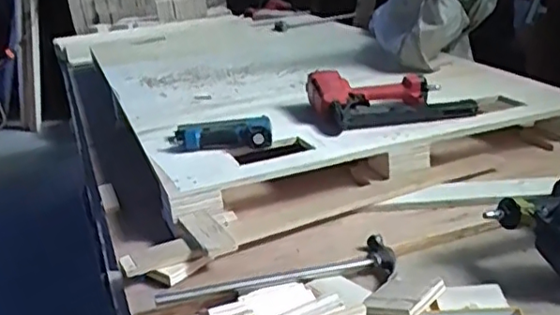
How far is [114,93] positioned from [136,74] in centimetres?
7.9

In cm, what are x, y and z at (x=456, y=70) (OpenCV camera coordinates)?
(41.8, -20.6, 148.3)

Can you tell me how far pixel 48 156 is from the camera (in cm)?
269.7

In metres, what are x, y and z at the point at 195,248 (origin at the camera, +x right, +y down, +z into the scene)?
(-0.125, 0.135, 0.932)

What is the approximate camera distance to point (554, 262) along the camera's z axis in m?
0.818

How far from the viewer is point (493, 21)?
256.5cm

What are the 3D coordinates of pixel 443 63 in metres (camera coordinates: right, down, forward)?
(0.409, -0.236, 1.568)

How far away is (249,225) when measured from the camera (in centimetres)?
101.9

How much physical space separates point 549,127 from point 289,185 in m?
0.583

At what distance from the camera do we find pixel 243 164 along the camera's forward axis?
44.01 inches

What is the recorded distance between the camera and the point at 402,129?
1.179m

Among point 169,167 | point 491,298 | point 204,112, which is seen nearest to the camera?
point 491,298

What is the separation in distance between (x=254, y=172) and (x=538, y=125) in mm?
643

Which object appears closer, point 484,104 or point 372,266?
point 372,266

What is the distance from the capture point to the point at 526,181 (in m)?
1.109

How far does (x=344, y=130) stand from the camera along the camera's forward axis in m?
1.195

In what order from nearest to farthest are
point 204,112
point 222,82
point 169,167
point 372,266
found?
point 372,266 → point 169,167 → point 204,112 → point 222,82

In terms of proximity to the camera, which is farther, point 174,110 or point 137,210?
point 174,110

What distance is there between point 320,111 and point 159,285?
0.512 meters

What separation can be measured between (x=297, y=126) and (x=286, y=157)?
0.658ft

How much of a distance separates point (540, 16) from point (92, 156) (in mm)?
1831

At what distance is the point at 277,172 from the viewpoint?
1078 mm

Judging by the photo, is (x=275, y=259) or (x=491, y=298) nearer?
(x=491, y=298)
